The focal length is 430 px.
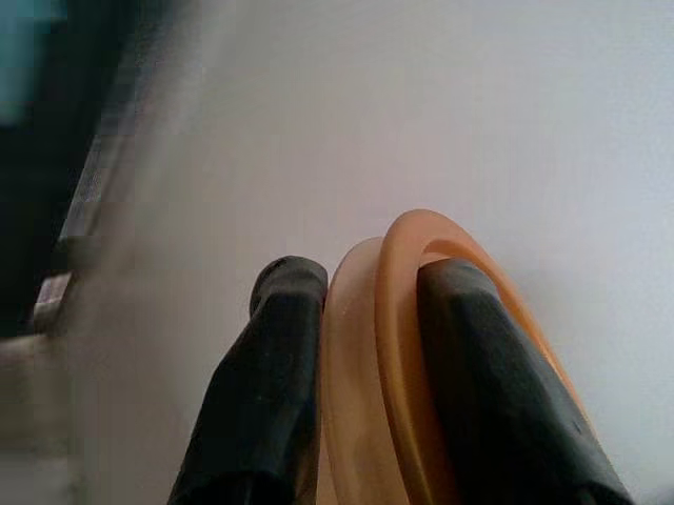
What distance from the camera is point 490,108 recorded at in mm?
303

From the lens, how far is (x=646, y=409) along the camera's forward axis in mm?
239

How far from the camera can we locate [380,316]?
0.243ft

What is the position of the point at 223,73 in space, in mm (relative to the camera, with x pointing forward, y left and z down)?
(484, 132, -207)

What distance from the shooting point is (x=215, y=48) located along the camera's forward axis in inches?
19.52

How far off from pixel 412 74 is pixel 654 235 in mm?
207

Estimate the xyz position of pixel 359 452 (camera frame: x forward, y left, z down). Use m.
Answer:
(0.066, -0.003, 0.031)

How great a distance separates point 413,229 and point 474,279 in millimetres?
26

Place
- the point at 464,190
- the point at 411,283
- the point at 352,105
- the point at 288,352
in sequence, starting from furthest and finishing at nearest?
the point at 352,105 > the point at 464,190 > the point at 411,283 > the point at 288,352

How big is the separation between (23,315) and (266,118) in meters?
0.663

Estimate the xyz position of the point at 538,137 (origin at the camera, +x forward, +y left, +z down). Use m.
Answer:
(0.283, -0.133, -0.078)

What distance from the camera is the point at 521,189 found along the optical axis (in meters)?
0.288

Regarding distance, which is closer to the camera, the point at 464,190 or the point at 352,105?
the point at 464,190

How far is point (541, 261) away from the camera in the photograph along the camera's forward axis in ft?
0.911

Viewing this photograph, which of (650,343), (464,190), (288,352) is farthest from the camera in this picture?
(464,190)

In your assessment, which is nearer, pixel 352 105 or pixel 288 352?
pixel 288 352

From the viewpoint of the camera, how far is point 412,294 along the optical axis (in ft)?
0.270

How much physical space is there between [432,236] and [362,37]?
1.056 ft

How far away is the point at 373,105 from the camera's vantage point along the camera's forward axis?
36.3 centimetres

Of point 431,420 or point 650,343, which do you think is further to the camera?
point 650,343

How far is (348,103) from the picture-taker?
37.8 cm
